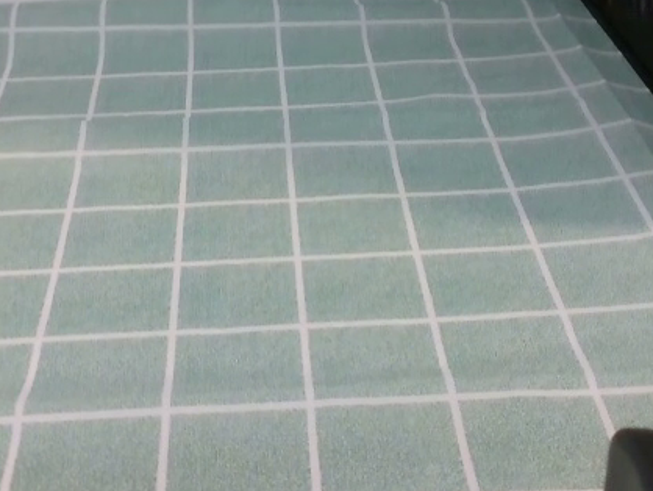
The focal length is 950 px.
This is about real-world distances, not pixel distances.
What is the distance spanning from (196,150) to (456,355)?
0.17 m

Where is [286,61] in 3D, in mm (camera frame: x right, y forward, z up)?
(-22, 521, 100)

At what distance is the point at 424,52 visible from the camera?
20.90 inches

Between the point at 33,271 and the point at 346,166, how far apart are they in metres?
0.15

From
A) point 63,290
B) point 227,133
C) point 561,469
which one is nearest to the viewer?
point 561,469

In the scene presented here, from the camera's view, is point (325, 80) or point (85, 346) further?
point (325, 80)

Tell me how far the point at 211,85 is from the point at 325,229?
137 millimetres

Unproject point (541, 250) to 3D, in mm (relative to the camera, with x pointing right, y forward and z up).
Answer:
(88, 393, -2)

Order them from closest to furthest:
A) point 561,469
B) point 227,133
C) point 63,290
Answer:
point 561,469 → point 63,290 → point 227,133

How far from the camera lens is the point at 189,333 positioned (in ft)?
1.17

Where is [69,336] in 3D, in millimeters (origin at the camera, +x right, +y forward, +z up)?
(-96, 353, -34)

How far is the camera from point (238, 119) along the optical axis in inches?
18.71

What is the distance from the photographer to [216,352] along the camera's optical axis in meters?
0.35

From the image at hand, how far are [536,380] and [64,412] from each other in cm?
16.4

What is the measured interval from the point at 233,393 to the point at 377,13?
0.31 metres

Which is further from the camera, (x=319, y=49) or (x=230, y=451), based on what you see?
(x=319, y=49)

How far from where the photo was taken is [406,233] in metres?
0.40

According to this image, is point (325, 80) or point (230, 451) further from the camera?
point (325, 80)

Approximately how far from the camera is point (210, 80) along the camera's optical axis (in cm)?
50.6

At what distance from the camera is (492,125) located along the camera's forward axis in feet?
1.54

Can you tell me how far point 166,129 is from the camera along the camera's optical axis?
46.9 cm

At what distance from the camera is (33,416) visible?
324 mm

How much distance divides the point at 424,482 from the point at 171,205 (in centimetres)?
17.9
